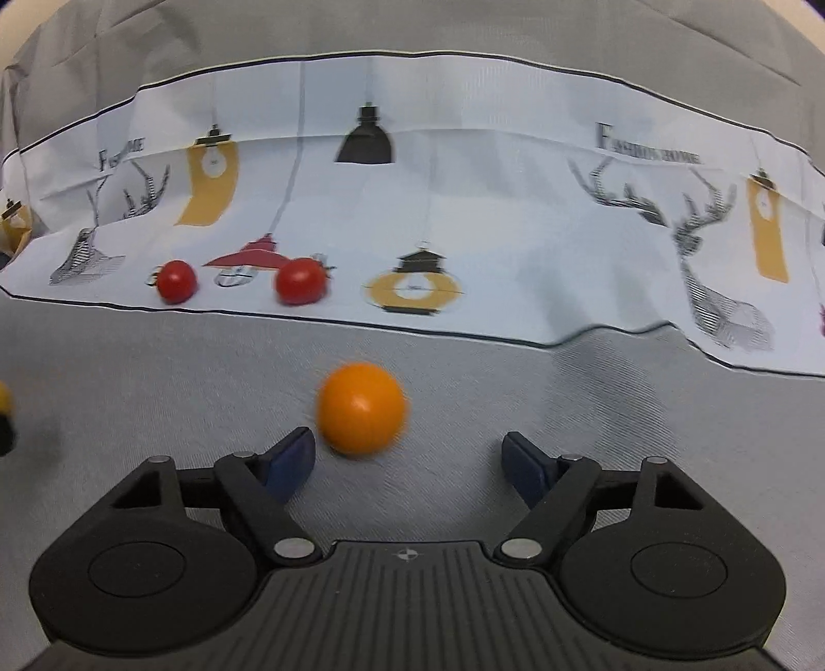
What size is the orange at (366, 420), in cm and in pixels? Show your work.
Physical span: about 3.8 cm
Edges: (333, 370), (386, 449)
Span in pixels = sqrt((386 - 333)^2 + (449 - 370)^2) = 95 px
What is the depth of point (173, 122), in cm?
31.7
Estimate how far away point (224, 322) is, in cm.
22.5
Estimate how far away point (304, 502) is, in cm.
13.9
